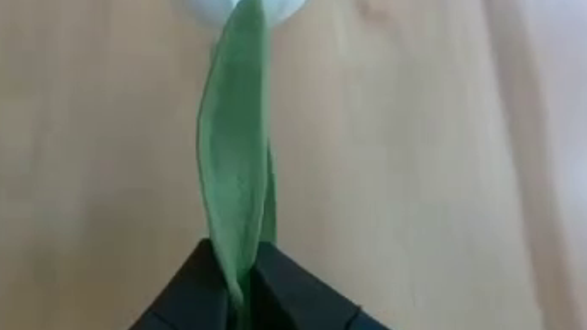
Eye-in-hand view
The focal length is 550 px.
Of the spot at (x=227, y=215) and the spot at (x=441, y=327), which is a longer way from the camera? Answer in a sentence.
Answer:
It would be the spot at (x=441, y=327).
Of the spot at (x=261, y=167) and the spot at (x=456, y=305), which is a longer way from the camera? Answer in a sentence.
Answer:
It would be the spot at (x=456, y=305).
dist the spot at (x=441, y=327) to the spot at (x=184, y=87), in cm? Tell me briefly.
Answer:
Estimated: 8.5 centimetres.
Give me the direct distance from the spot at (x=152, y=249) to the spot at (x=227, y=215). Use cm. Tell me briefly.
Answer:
Around 2.8 centimetres.
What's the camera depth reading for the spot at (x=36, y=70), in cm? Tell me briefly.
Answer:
12.0 centimetres.
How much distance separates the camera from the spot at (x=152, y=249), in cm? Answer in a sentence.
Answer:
The depth is 12.2 centimetres.
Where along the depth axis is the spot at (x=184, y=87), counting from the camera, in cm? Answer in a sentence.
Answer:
It's 13.0 centimetres away.
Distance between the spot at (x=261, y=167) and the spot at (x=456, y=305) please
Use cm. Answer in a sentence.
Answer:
I get 6.7 centimetres.
